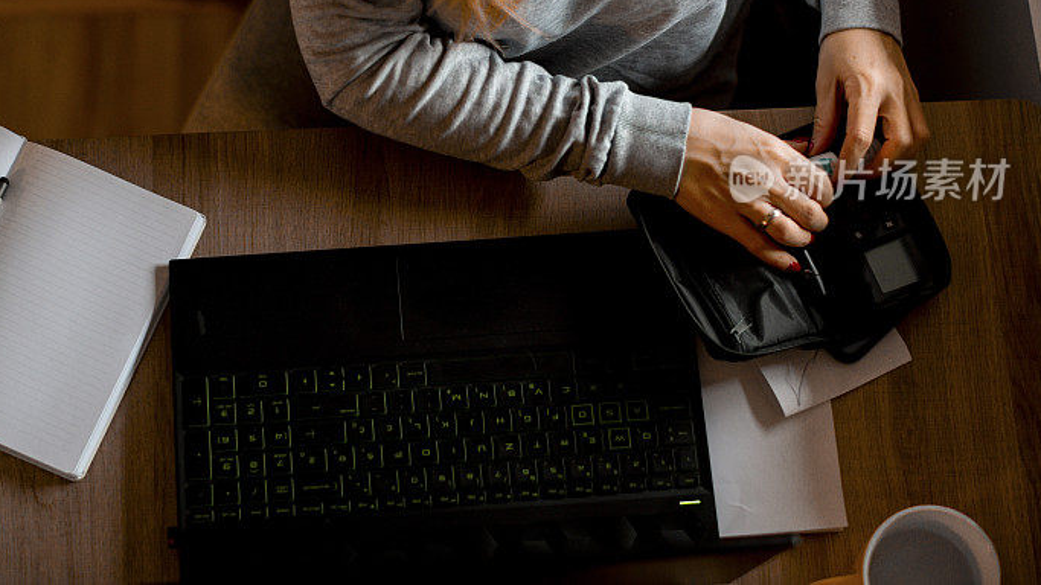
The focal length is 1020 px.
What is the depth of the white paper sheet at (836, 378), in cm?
75.0
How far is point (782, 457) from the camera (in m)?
0.738
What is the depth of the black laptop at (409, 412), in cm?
72.9
